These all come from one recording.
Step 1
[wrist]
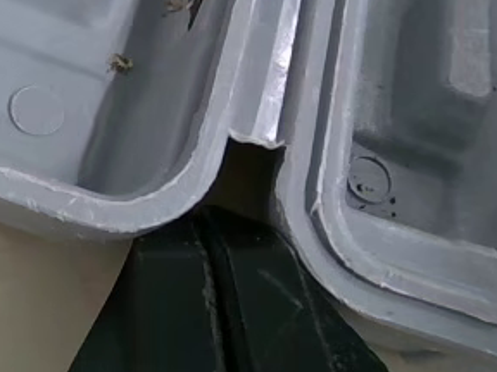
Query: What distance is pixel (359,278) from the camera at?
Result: Looks like 80 mm.
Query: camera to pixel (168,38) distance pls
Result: That's 103 mm.
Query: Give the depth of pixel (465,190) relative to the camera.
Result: Close to 117 mm.
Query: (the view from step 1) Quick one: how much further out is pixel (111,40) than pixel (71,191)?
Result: by 32 mm
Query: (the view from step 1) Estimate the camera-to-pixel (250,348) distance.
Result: Roughly 64 mm.
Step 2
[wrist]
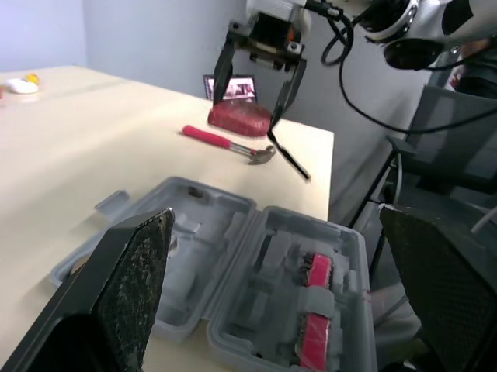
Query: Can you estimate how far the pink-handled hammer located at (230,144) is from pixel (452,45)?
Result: About 339 mm.
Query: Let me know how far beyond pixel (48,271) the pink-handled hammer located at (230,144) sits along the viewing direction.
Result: Just about 295 mm.
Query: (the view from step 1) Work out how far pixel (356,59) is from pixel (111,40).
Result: About 39 mm.
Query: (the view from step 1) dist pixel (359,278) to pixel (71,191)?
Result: It's about 34 mm.
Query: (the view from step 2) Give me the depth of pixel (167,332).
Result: Estimated at 207 mm.
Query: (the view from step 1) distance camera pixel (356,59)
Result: The depth is 91 mm.
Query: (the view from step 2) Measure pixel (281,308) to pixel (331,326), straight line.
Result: 40 mm
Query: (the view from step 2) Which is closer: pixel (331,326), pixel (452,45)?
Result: It's pixel (331,326).
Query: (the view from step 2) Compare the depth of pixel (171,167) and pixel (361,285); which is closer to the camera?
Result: It looks like pixel (361,285) is nearer.
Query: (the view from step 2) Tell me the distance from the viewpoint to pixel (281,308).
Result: Close to 243 mm.
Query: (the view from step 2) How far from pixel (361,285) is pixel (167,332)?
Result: About 165 mm apart.
